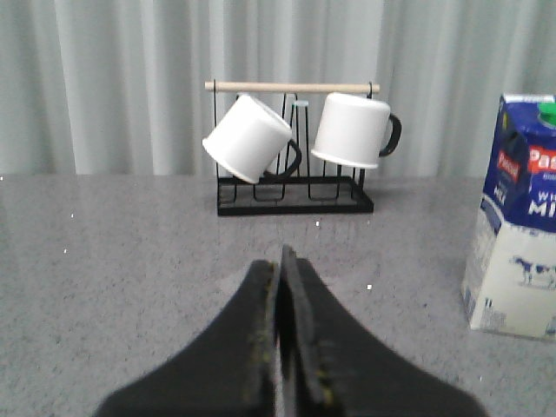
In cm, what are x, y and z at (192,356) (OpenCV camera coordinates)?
(-1.4, 2.7, 6.9)

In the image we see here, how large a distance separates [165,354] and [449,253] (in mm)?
348

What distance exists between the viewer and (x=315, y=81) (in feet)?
2.44

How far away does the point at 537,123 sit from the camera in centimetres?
32.1

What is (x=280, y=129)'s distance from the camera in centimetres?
53.5

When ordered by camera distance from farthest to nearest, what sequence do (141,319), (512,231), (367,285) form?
(367,285)
(141,319)
(512,231)

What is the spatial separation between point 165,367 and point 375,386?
0.03 meters

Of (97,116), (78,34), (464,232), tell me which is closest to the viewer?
(464,232)

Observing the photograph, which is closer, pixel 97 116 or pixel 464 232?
pixel 464 232

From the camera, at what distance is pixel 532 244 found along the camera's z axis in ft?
1.08

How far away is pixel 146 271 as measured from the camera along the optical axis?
18.16 inches

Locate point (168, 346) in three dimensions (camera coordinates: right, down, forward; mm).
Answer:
(-92, 130, 356)

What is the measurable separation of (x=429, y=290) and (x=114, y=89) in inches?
23.31

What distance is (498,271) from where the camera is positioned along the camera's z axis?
13.94 inches

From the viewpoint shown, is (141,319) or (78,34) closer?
(141,319)

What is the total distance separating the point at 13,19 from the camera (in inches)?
26.62

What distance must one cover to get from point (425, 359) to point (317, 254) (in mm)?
183

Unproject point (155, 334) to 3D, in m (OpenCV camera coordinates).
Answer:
(-0.107, 0.125, 0.369)

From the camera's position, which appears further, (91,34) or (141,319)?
(91,34)

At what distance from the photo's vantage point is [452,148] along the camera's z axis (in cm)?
80.4

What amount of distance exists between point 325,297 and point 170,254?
1.407 ft

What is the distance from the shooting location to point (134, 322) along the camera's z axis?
0.38 meters

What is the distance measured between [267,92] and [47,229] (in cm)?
34.0
